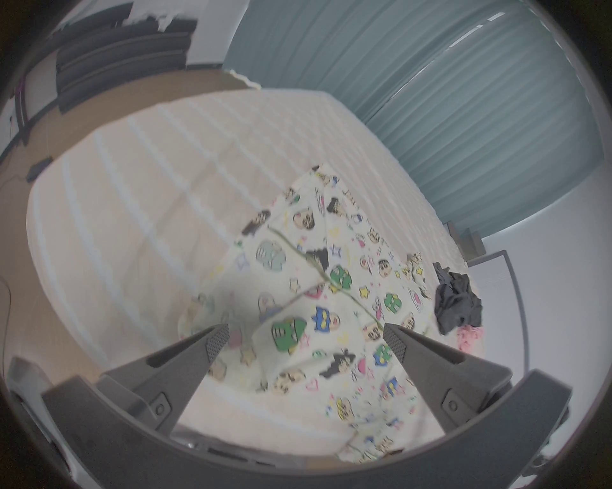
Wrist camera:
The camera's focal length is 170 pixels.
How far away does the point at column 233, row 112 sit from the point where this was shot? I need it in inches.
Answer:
13.0 inches
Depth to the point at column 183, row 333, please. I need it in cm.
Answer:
13.7 centimetres
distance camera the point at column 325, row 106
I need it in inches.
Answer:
27.5 inches
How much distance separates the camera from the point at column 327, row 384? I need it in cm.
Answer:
19.9 centimetres
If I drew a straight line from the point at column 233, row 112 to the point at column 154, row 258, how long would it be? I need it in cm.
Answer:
39.5 centimetres
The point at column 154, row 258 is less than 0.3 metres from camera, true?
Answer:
yes
